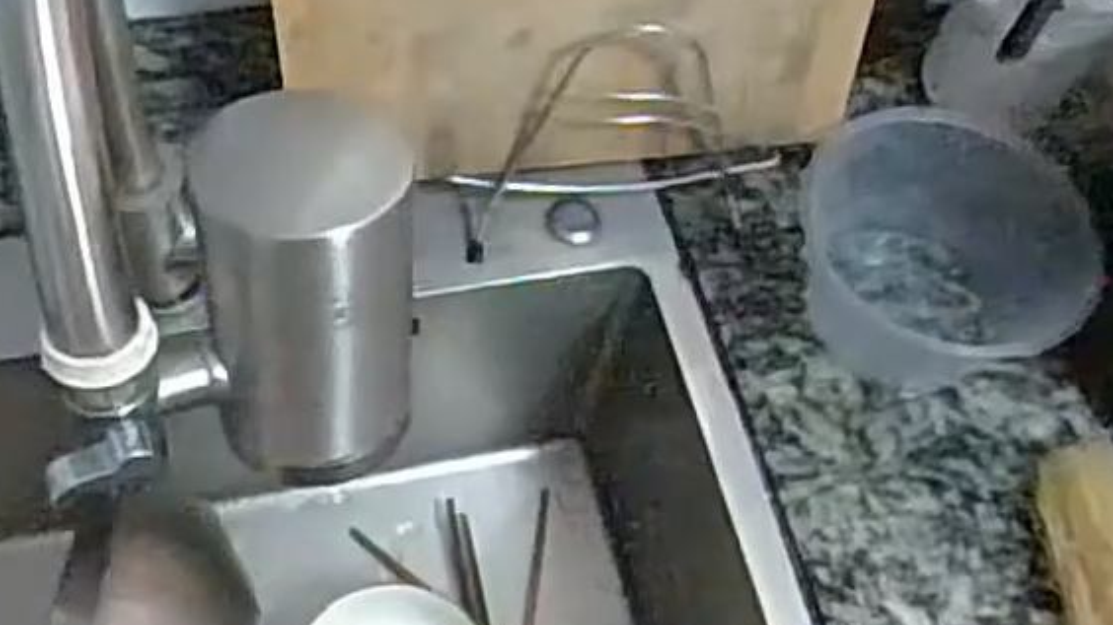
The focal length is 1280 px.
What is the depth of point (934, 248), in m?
0.606
